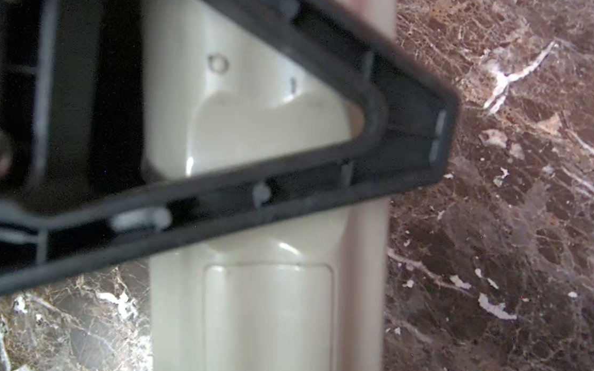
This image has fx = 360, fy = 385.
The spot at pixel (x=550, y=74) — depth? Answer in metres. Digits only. 0.263
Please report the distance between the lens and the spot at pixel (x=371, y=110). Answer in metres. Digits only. 0.057
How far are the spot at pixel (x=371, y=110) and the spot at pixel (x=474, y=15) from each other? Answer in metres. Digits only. 0.274
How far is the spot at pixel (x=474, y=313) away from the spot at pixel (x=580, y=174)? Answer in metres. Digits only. 0.108
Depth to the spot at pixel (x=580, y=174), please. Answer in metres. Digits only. 0.240
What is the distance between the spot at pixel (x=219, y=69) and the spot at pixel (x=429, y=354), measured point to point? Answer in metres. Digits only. 0.204
